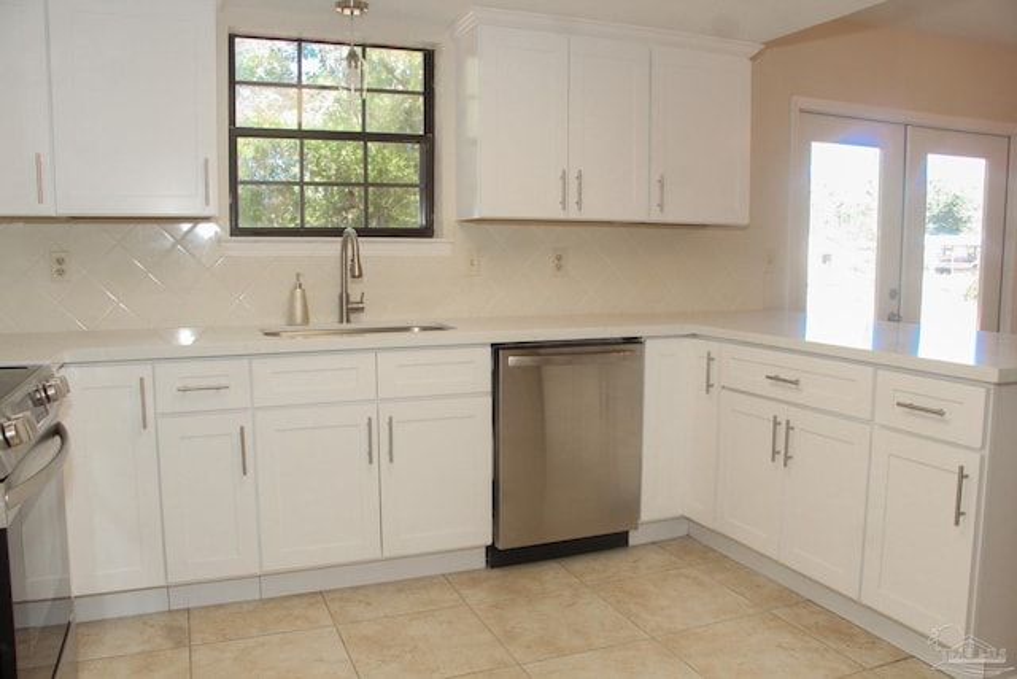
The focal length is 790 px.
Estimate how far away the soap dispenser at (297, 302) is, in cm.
305.9
